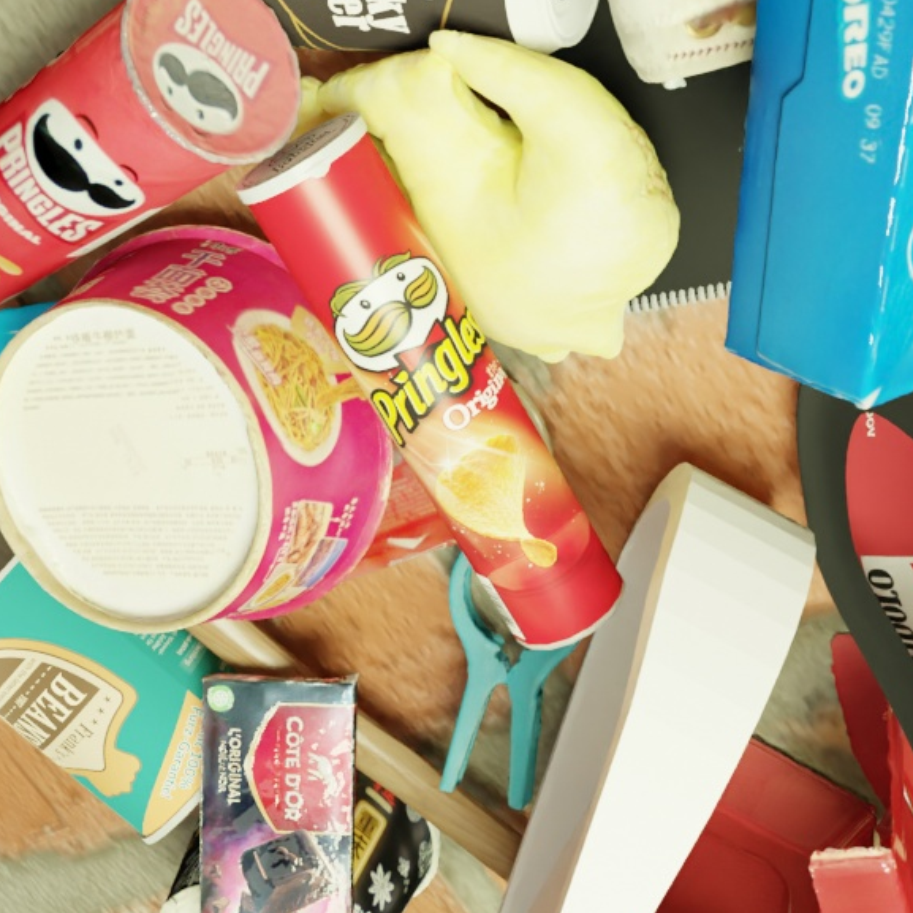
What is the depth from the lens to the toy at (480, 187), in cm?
55.3
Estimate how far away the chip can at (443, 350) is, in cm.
54.9
